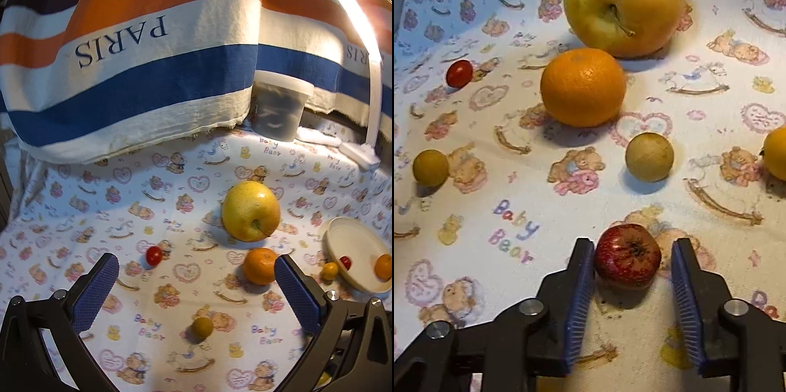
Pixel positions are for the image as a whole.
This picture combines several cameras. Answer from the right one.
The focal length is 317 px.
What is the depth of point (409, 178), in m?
0.182
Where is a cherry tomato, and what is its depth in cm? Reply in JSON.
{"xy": [459, 73], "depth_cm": 23.6}
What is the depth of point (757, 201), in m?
0.142
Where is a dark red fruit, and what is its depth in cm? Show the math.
Pixel: (628, 255)
Endpoints: (595, 249), (661, 261)
Span in pixels = √((661 − 595)² + (261 − 249)²) = 67 px
Real span ≈ 2.5 cm
Distance = focal length × real span / span in pixels = 317 × 2.5 / 67 = 11.8 cm
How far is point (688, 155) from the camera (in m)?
0.165
